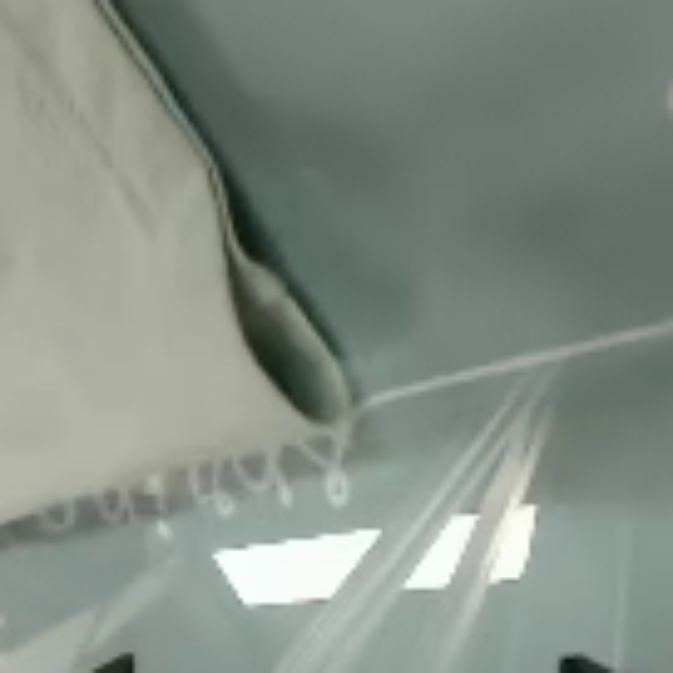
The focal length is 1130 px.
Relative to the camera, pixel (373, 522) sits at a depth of 21.8 cm.
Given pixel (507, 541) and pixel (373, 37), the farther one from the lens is pixel (507, 541).
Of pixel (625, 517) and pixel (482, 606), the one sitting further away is pixel (482, 606).
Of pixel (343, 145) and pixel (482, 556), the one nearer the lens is pixel (343, 145).
